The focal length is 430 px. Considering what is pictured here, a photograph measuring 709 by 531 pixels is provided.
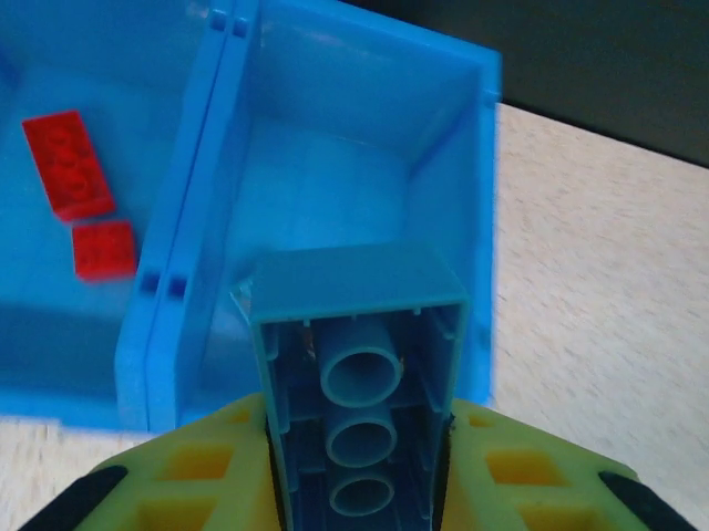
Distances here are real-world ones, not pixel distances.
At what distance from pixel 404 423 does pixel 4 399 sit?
208 millimetres

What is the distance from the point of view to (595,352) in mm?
356

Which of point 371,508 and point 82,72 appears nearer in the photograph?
point 371,508

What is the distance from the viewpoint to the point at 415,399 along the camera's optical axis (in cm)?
8.1

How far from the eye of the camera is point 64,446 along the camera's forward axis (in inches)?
9.67

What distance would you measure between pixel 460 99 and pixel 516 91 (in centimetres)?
15.5

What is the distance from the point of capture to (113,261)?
25.6cm

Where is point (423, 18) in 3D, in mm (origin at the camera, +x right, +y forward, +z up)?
(53, 330, 190)

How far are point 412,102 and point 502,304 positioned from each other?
171 millimetres

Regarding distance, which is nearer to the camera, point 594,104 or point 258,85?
point 258,85

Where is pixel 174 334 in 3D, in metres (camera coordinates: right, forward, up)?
(-0.072, 0.173, -0.028)

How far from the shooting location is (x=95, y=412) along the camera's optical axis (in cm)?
20.6

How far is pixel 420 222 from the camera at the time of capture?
0.301 metres

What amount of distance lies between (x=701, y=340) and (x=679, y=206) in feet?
0.434

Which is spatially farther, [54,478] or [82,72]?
[82,72]

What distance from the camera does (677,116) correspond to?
38.8 cm

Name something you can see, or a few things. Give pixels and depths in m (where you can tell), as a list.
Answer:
- divider (183, 254): 0.181 m
- blue bin (486, 199): 0.230 m
- light blue brick (357, 321)

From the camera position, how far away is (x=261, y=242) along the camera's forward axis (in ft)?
0.988
